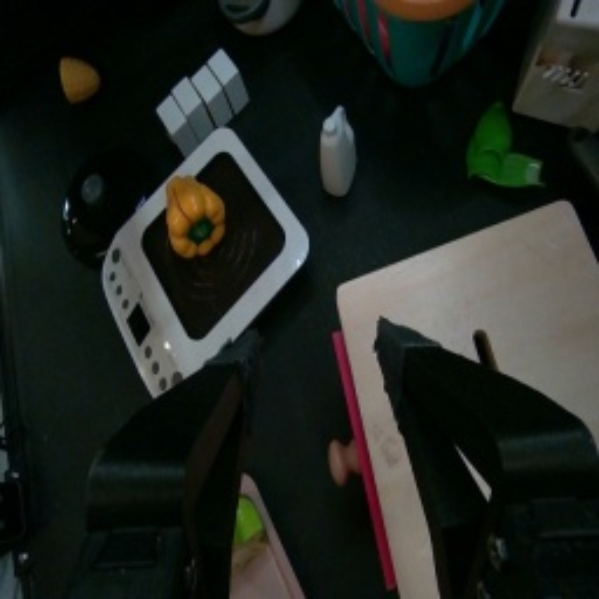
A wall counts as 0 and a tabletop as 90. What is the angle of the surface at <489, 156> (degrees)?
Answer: 73°
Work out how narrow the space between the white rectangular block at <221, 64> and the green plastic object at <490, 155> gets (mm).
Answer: 239 millimeters
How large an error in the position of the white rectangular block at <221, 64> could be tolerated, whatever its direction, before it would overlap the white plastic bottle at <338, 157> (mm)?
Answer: 127 millimeters
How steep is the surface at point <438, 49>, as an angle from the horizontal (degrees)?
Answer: 79°
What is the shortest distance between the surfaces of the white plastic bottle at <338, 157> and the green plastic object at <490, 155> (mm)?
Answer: 106 millimeters
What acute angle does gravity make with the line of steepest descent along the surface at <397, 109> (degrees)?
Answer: 90°
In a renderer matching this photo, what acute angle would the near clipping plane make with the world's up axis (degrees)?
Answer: 67°
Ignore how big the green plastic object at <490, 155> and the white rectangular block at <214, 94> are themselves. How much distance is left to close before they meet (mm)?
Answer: 252 millimeters
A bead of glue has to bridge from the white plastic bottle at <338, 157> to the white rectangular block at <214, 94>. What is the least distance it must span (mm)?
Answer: 132 millimeters
